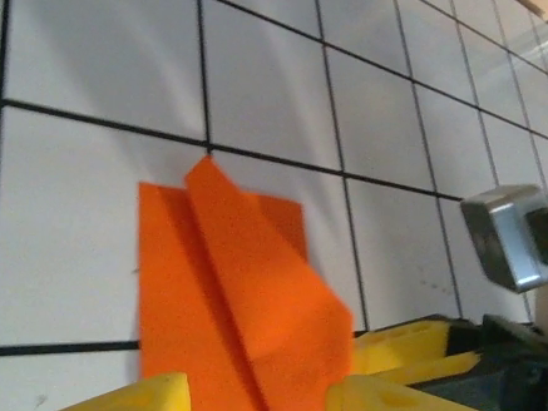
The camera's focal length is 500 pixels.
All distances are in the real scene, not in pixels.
As the crow flies, point 335,167 to point 174,103 is 11.3 cm.
Comparing point 174,103 and point 364,263, the more distant object is point 364,263.
From the lens, point 443,198 is about 38.5 cm away.
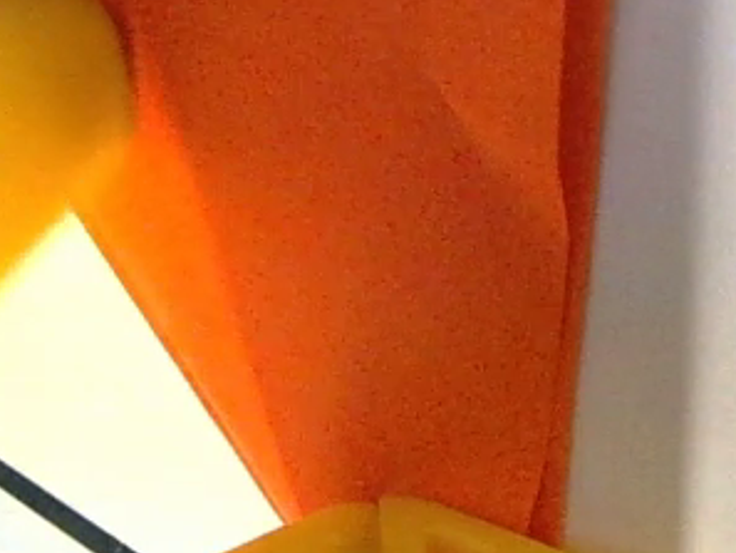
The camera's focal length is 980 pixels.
As the crow flies, point 261,308 to point 424,194 is 2.2 cm.
From the lens, point 452,504 is about 9.0 cm away.
